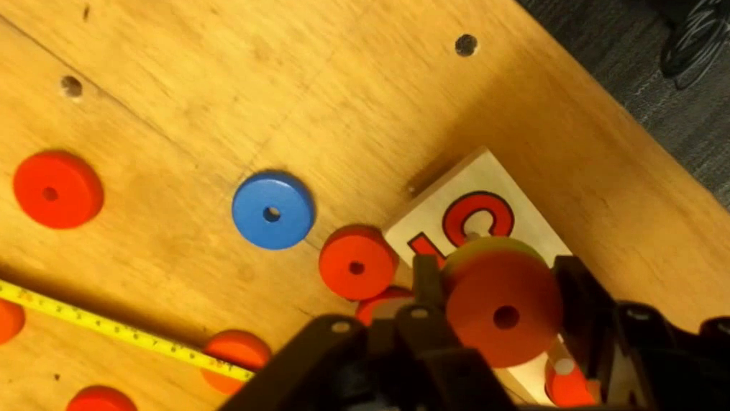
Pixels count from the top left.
Nearer to camera: the spot at 231,206, or the spot at 31,356? the spot at 231,206
Can you tell how far the spot at 372,306 is from the camera, in centimeters? 25.8cm
Which is further off, the spot at 472,29 or the spot at 613,260? the spot at 613,260
How far does the camera sit from the spot at 85,97, in centimeters? 24.4cm
Depth reading at the spot at 678,216, in centimeters? 23.7cm
What's the spatial distance between the spot at 613,260 and the spot at 472,29, in centimeters? 12.9cm
